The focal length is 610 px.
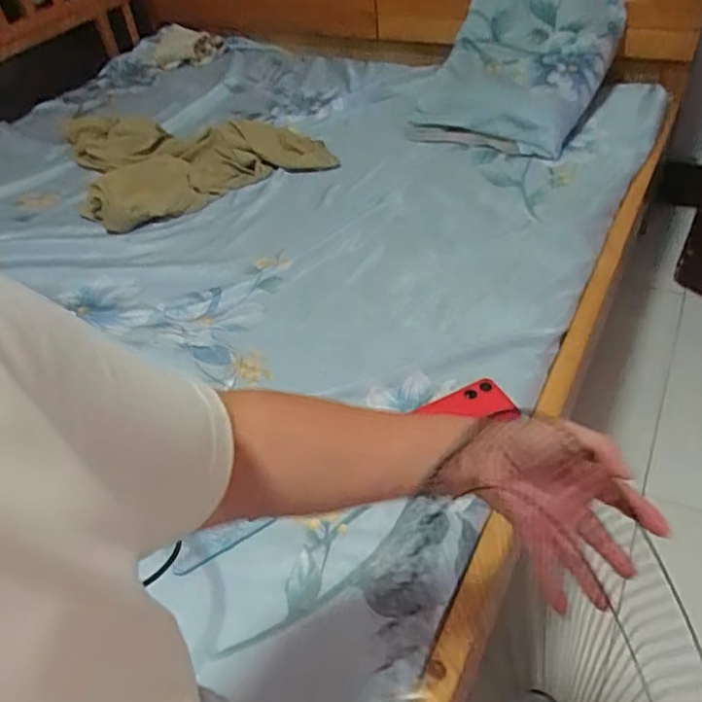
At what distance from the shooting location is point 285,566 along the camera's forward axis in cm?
65.0

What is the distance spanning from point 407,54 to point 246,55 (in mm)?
473

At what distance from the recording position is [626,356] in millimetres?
1516

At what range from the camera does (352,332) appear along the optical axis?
926 millimetres

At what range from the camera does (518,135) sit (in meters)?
1.210

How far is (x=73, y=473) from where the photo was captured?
0.679 feet

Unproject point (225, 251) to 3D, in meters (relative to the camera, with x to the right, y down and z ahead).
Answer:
(-0.226, -0.179, 1.094)

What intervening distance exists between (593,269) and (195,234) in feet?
2.273

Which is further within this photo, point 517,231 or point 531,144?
point 531,144

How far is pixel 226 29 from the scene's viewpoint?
1874 mm

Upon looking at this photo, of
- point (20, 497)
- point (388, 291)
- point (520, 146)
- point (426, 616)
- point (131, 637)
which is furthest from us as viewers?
point (520, 146)

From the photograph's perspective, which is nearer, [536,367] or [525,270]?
[536,367]

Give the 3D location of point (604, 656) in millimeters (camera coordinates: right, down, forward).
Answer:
(188, 227, 452)

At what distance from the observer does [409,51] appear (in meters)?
1.665

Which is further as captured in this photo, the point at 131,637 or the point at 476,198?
the point at 476,198

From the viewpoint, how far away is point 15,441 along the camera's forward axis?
19.3 cm

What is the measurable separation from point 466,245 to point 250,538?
0.599 metres

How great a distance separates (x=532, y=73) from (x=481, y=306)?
72.9cm

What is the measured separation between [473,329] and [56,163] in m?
1.052

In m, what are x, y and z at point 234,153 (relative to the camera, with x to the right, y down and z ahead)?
(-0.242, -0.412, 1.272)

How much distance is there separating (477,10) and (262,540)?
126.9 centimetres

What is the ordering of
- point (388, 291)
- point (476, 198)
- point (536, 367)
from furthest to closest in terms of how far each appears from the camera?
1. point (476, 198)
2. point (388, 291)
3. point (536, 367)

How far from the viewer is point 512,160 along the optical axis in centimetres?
119.8
